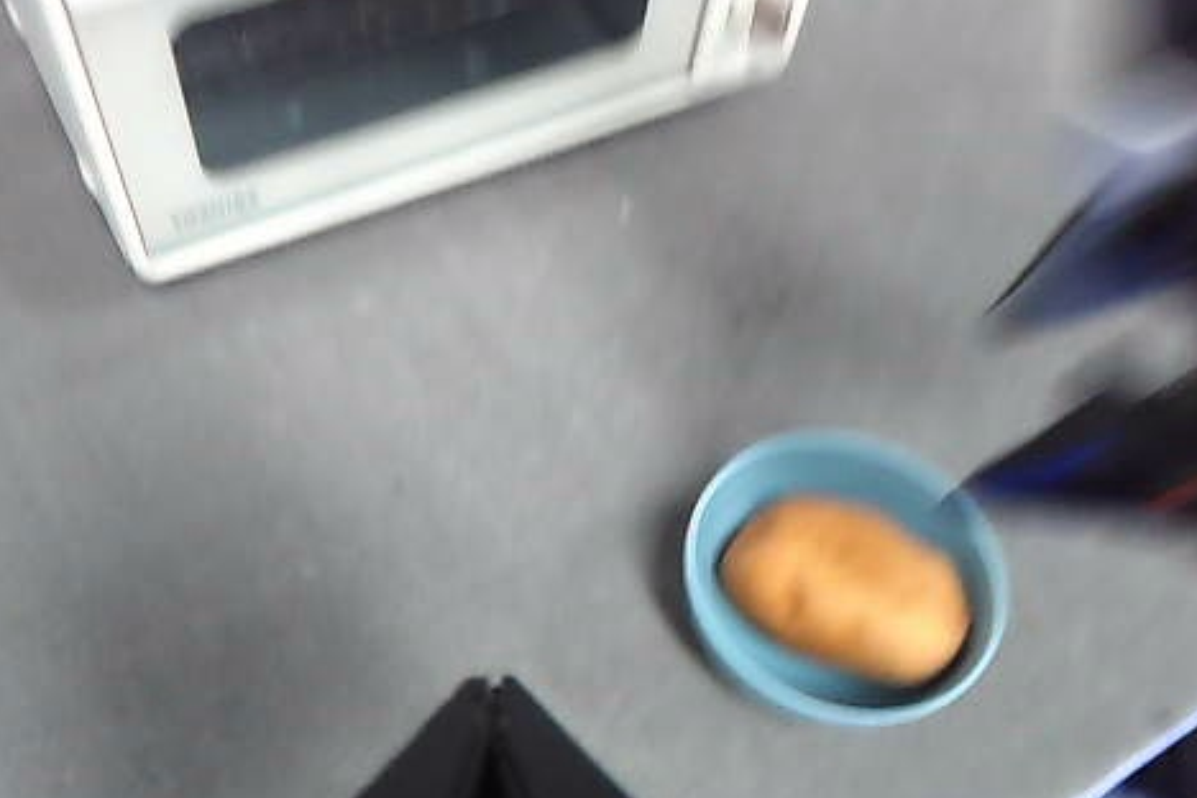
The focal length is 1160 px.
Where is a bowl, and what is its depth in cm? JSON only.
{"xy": [814, 461], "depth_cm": 48.2}
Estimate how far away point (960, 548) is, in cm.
46.0
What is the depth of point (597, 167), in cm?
61.4
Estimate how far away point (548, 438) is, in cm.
53.2
